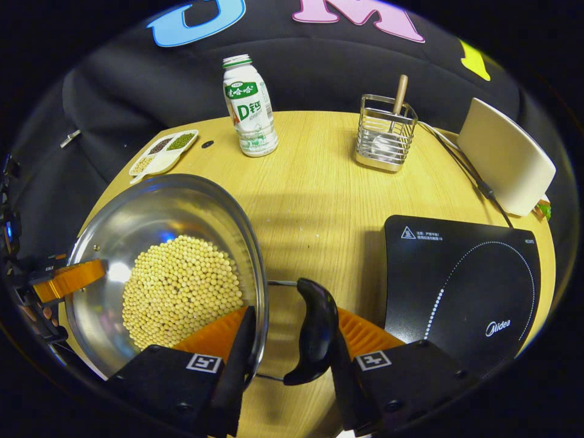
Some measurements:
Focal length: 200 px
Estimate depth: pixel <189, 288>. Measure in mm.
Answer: 177
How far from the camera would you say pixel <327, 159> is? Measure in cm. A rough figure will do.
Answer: 30
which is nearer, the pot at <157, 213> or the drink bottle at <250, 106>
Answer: pot
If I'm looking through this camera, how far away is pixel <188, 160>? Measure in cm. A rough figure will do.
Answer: 35
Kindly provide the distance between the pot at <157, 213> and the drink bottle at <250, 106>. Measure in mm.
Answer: 206
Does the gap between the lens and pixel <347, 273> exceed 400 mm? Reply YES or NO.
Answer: NO
